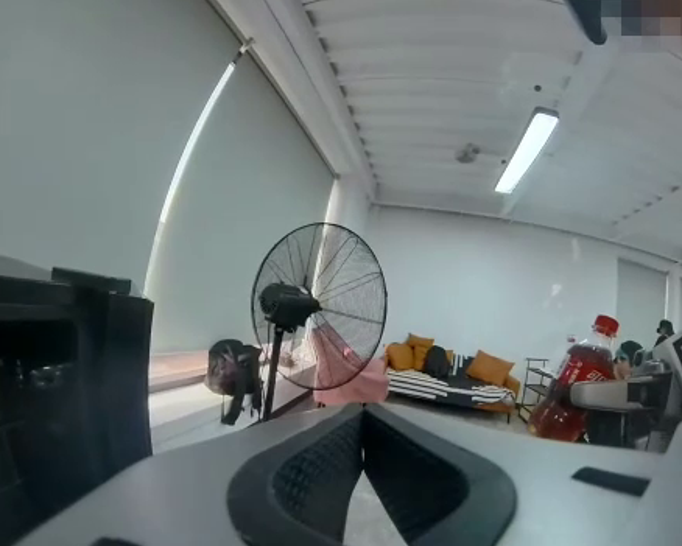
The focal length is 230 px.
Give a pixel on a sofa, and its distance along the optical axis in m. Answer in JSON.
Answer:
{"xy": [446, 369], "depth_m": 2.620}

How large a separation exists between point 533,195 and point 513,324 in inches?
71.18

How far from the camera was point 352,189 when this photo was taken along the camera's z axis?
9.466ft

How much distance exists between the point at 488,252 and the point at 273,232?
9.444 ft

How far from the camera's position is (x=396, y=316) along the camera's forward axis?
318.6 centimetres

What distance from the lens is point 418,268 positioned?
3.25 m

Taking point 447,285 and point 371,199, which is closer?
point 447,285

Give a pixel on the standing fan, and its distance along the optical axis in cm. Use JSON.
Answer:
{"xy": [318, 307], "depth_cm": 100.8}

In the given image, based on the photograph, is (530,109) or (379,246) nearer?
(530,109)

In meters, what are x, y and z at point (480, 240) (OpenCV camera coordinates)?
(2.015, -0.497, 3.069)

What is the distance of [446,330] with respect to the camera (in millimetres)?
2946

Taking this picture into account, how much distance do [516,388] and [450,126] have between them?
9.685 ft

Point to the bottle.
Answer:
(581, 374)

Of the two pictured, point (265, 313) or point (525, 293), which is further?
point (525, 293)

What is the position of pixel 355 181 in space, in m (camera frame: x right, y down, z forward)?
(0.181, -1.194, 2.942)

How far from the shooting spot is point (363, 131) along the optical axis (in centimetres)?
240.1

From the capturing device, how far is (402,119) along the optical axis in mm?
2077

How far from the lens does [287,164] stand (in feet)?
6.22

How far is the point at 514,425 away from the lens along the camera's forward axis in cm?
196.8

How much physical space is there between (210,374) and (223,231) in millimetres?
889
